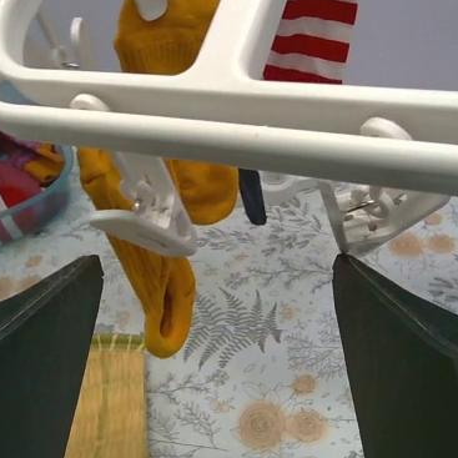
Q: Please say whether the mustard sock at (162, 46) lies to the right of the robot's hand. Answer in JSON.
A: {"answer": false}
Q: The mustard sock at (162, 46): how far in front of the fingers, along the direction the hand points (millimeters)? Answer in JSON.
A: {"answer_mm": 136}
